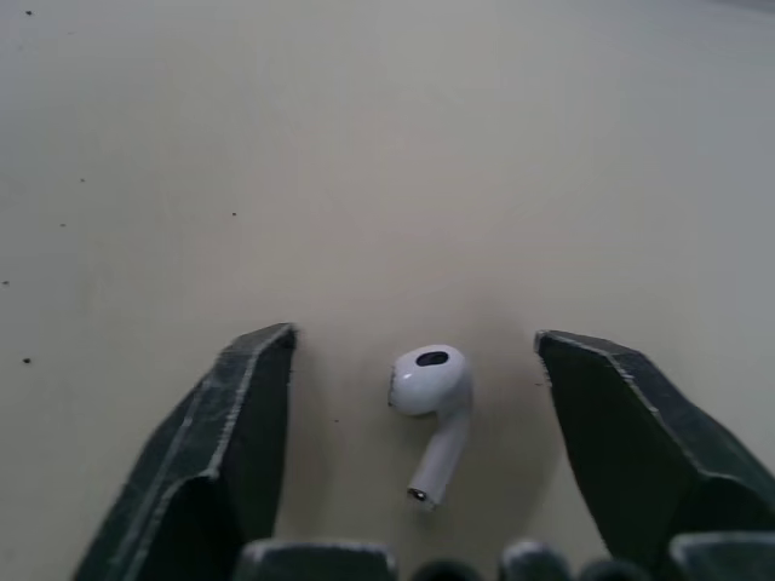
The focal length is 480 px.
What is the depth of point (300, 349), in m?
0.106
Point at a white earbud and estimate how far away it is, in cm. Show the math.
Position in the image: (431, 380)
Endpoints: (430, 346), (430, 510)
Size in the image = 510 - 346 = 164 px
True size ~ 3.2 cm
Distance from the camera = focal length * true size / size in the image = 480 * 3.2 / 164 = 9.4 cm
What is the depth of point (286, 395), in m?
0.089
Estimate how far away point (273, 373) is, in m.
0.082
